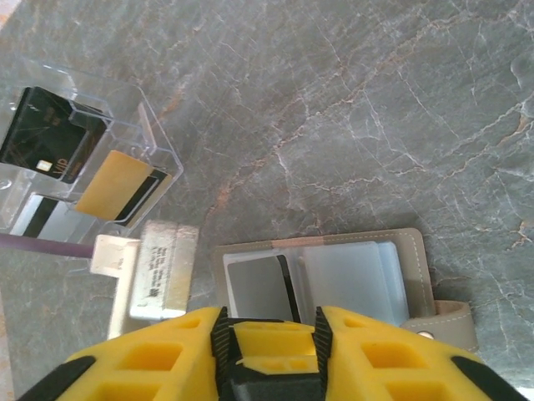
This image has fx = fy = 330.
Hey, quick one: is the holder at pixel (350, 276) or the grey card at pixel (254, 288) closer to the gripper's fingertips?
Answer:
holder
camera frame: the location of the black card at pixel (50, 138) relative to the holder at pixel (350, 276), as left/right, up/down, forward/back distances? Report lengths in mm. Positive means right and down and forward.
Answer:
-226, -95, +71
